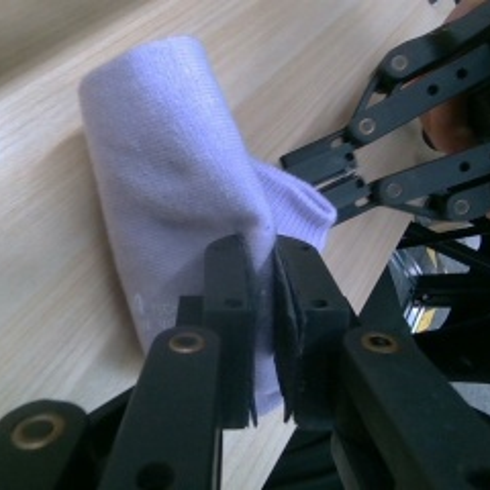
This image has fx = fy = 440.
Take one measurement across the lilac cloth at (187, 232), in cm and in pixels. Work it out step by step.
Physical size: about 6.0 cm
Edge pixels: (112, 251), (324, 198)
Size in the image = sqrt((324 - 112)^2 + (251 - 198)^2) = 219 px
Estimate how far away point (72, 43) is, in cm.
13.7
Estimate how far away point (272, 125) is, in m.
0.187
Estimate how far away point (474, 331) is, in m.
0.435
